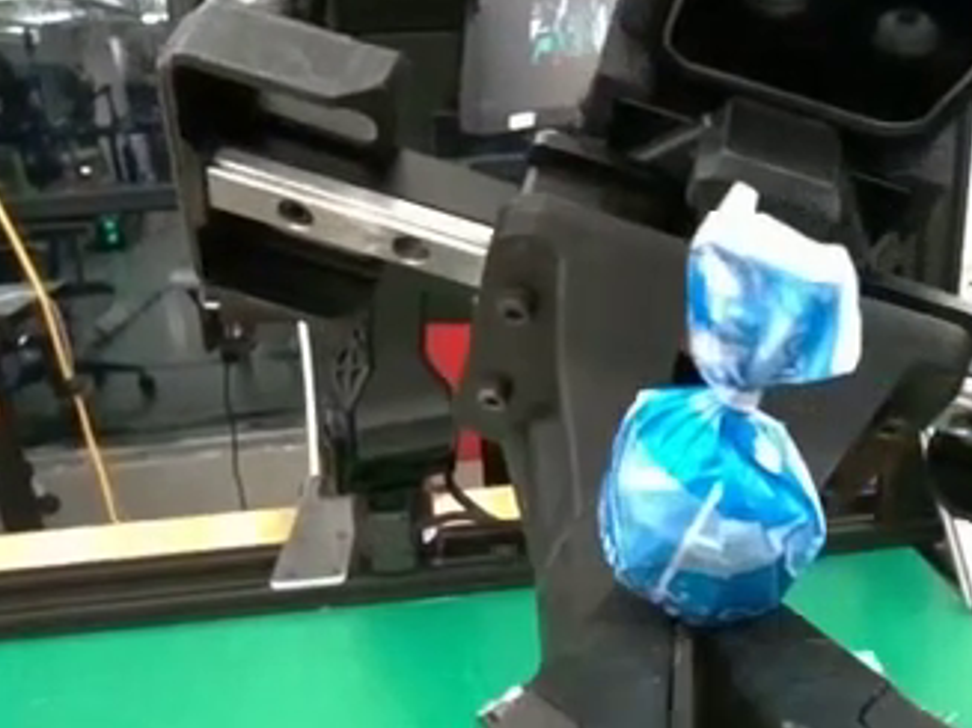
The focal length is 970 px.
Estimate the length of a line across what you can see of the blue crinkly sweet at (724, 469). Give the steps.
Actual size ≈ 4.1 cm
Endpoints: (686, 622), (785, 227)
Size in pixels = √((785 − 686)² + (622 − 227)²) = 407 px
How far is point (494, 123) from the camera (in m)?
0.91
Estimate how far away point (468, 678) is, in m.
0.56
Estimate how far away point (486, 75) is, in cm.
88.1
